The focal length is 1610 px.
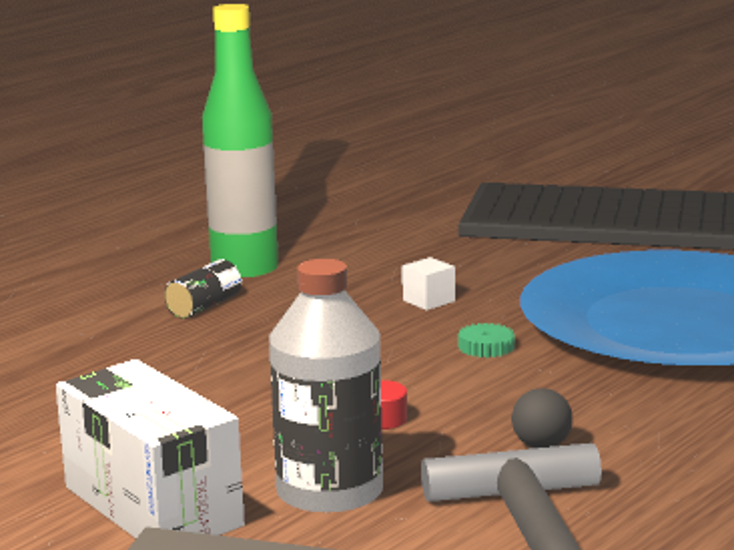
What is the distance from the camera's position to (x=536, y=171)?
1685 millimetres

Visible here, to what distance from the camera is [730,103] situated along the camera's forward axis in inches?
75.85

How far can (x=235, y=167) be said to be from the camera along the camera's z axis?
54.00 inches

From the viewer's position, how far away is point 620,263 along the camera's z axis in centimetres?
137.6

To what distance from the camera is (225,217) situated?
4.560ft

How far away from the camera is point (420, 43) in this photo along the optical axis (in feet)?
7.517

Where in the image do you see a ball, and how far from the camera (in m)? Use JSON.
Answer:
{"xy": [542, 418], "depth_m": 1.058}

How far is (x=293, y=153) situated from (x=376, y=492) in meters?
0.809

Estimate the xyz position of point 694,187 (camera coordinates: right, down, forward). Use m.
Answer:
(0.325, -0.086, 1.619)

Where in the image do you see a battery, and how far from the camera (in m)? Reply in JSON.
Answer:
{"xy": [203, 288], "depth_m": 1.313}

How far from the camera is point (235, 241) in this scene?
1.395 m

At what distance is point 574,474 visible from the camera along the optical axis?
1015mm

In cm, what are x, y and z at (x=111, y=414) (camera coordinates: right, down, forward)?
(-15.5, 8.5, 96.7)

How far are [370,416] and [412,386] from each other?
0.620ft
